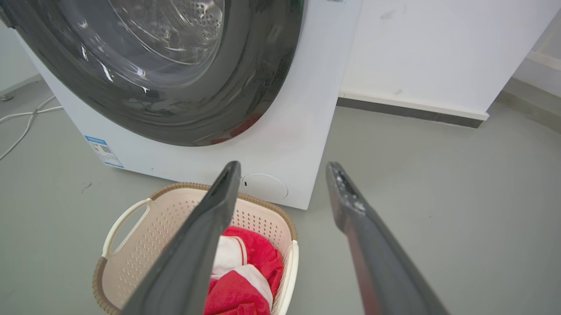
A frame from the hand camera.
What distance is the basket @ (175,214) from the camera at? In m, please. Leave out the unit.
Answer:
0.482
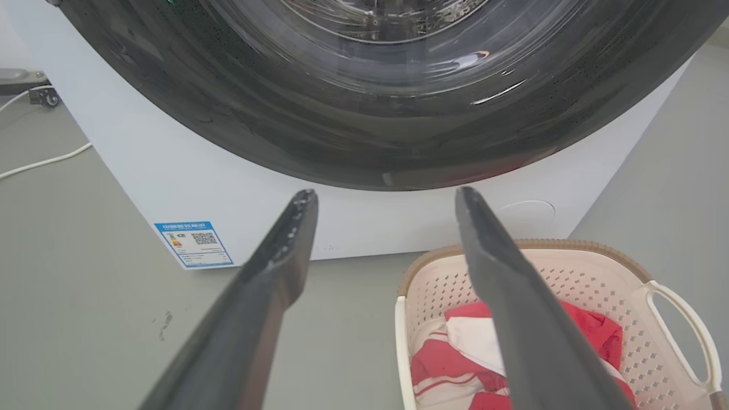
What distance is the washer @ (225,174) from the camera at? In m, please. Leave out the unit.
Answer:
0.418
